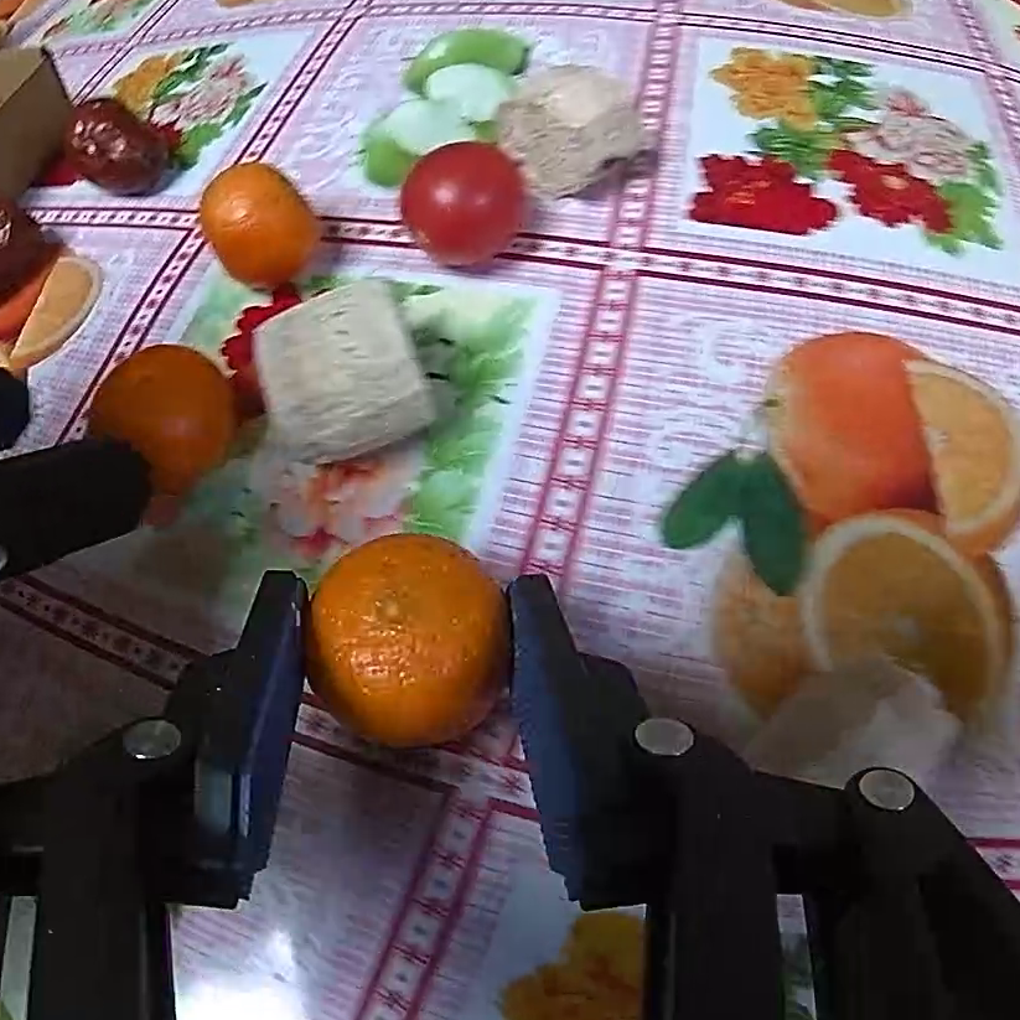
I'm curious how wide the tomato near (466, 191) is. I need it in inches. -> approximately 1.2 inches
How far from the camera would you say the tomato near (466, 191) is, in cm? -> approximately 17.0 centimetres
